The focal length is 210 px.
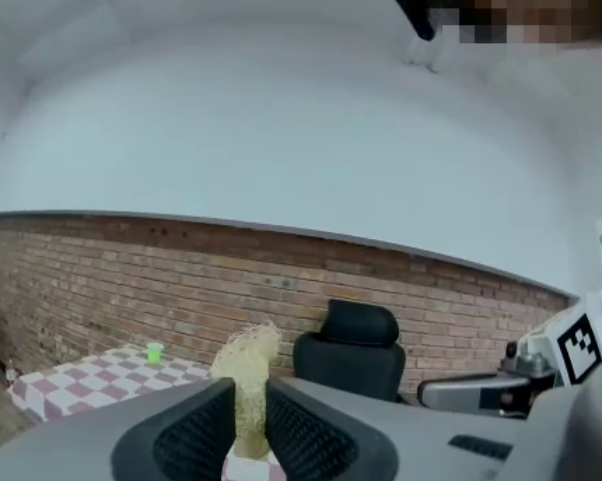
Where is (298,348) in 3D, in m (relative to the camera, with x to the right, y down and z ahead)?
(0.005, 0.416, 0.758)

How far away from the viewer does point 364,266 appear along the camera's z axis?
1041mm

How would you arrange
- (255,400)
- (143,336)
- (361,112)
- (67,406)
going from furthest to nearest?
(361,112)
(143,336)
(67,406)
(255,400)

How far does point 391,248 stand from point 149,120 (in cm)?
144.5

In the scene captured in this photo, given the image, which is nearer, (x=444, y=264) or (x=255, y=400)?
(x=255, y=400)

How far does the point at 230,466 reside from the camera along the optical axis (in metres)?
0.291

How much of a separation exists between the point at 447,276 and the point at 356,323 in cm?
64.4

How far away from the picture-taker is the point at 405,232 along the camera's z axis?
37.28 inches

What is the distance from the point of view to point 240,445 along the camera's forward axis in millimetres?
83

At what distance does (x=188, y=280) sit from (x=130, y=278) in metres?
0.355

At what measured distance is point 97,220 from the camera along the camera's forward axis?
3.084 ft

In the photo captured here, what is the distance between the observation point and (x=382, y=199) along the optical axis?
96.2 cm

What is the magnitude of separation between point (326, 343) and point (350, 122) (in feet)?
3.347

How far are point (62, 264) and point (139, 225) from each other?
0.709 meters

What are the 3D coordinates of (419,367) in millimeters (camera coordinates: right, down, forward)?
(644, 617, 954)

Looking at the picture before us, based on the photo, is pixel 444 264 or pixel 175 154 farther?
pixel 444 264

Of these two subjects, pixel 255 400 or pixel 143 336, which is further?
pixel 143 336

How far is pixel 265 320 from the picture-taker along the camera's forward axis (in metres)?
0.920

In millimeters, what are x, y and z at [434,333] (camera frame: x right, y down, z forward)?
(723, 453, 1006)

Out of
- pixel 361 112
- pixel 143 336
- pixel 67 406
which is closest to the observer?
pixel 67 406

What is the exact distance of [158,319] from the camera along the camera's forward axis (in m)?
0.855

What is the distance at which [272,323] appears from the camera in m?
0.920

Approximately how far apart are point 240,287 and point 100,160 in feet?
3.740
